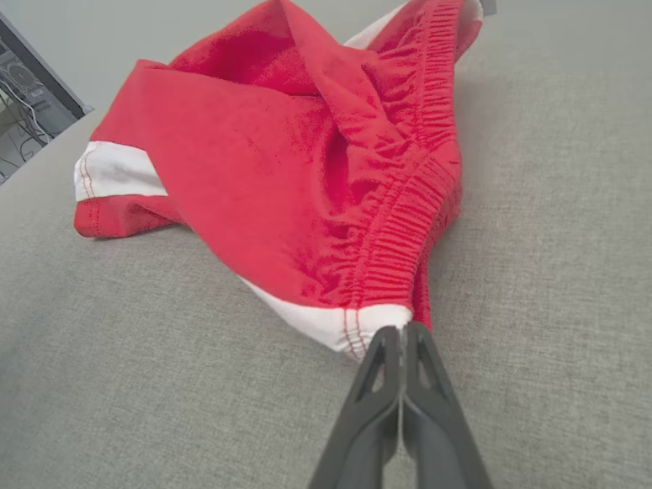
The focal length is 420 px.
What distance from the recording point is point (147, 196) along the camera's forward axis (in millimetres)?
260

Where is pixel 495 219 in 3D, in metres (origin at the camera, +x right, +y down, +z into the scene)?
(0.069, -0.011, 0.166)

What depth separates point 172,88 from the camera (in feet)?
0.792

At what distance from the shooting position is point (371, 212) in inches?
5.50

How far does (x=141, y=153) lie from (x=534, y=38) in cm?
24.7

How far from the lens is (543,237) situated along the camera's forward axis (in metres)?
0.149

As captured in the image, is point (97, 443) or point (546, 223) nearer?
point (546, 223)

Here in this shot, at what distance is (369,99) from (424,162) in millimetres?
50

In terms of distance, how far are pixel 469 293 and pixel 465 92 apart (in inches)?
5.70

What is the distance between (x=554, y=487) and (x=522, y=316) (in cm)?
5.5

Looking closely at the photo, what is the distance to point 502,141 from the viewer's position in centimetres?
19.7

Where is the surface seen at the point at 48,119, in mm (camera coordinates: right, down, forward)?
(-1011, -452, 1760)

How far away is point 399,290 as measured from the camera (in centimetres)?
11.5

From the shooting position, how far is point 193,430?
0.170m

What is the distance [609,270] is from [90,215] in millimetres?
290

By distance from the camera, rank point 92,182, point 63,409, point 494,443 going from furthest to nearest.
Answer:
point 92,182, point 63,409, point 494,443

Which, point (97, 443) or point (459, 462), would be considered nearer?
point (459, 462)

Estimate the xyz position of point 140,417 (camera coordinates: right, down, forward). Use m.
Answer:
(-0.081, 0.076, 0.189)

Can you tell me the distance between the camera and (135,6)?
2.821 ft

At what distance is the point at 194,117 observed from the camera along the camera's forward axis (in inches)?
8.89

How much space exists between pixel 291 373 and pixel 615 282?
0.403ft

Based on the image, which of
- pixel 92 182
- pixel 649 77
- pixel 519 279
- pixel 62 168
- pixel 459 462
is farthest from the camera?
pixel 62 168

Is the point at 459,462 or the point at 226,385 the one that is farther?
the point at 226,385
